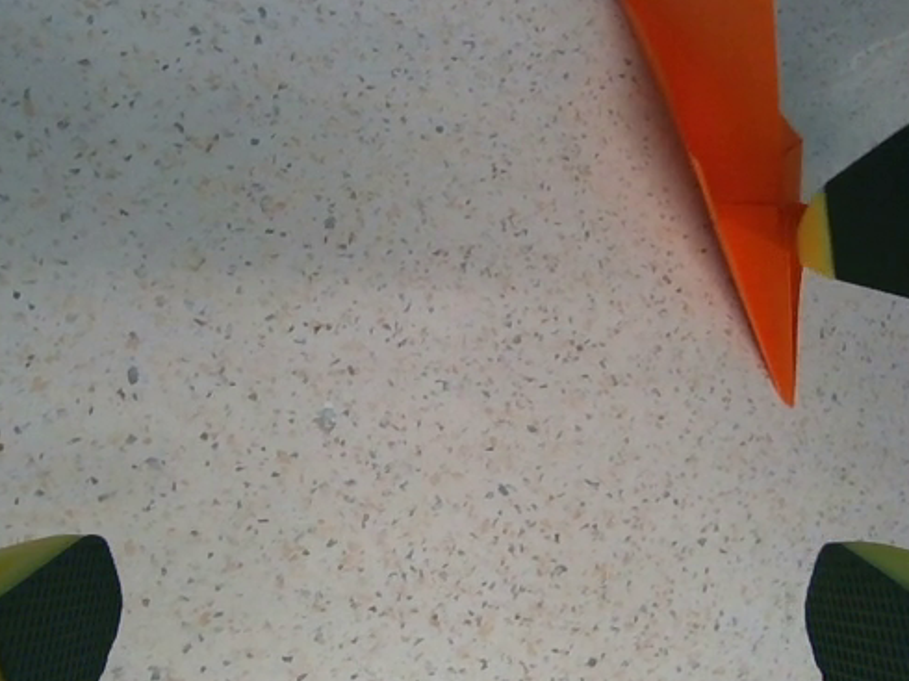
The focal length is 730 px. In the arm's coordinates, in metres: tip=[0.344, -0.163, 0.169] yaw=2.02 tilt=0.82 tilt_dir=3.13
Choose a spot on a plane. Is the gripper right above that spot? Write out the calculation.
Plane: pixel (729, 110)
Where the gripper would land: (248, 522)
Error right in the image ~ 0.190 m
Error up in the image ~ 0.175 m
Image right, in the arm's axes = (cos(yaw), sin(yaw)) = (cos(2.02), sin(2.02)) = (-0.434, 0.901)
Image up, in the arm's axes = (-sin(yaw), cos(yaw)) = (-0.901, -0.434)
Move = error right * image right + error up * image up = 0.190 * (-0.434, 0.901) + 0.175 * (-0.901, -0.434) = (-0.240, 0.095) m
Target = tip + move = (0.344, -0.163) + (-0.240, 0.095) = (0.104, -0.068) m
Length of the move = sqrt((-0.240)**2 + 0.095**2) = 0.258 m
Lined up (within 0.02 m)? 0.258 >= 0.02, so no
